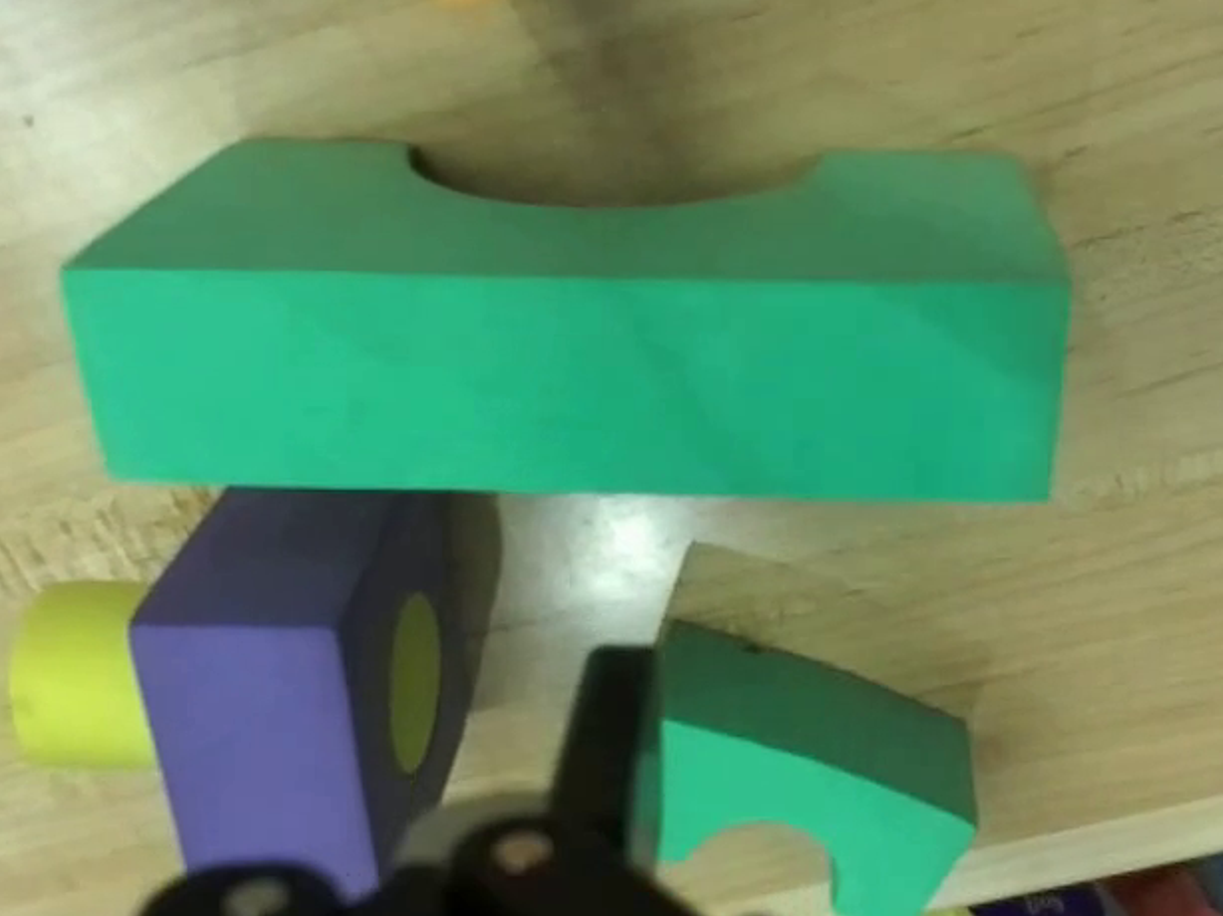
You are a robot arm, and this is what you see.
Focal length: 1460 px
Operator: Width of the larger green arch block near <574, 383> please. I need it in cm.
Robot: ~4.8 centimetres
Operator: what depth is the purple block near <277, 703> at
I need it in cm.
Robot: ~25.8 centimetres
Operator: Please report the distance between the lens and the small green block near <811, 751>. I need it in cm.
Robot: ~32.5 centimetres
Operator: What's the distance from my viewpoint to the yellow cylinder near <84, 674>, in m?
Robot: ~0.283 metres
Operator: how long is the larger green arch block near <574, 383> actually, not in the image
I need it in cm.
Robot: ~15.2 centimetres
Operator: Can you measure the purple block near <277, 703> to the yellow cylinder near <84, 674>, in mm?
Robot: ~53 millimetres
